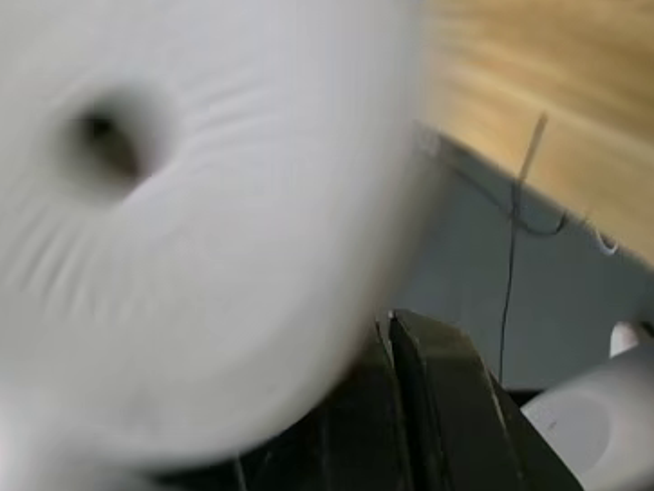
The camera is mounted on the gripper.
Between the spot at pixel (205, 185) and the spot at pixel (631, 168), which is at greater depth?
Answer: spot at pixel (631, 168)
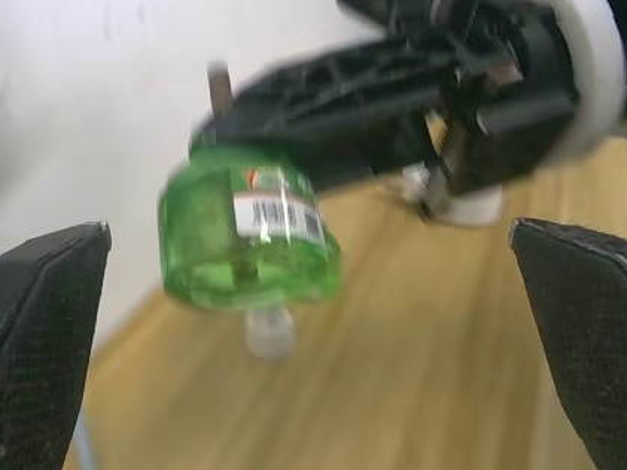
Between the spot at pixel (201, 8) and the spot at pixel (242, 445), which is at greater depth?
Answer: spot at pixel (201, 8)
